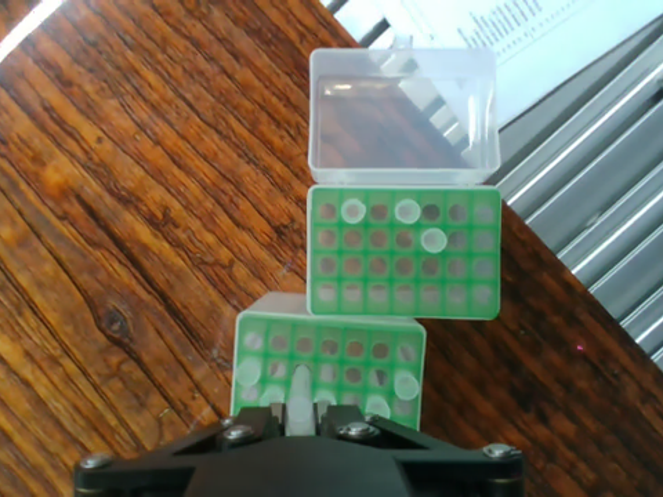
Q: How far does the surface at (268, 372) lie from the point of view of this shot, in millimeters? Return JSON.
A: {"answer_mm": 417}
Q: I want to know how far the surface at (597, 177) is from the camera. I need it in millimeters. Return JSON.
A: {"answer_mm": 536}
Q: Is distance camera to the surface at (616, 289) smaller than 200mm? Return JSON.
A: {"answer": false}
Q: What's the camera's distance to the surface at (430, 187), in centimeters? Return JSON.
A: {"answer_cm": 40.2}
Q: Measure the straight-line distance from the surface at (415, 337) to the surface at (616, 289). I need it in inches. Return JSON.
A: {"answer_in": 9.0}
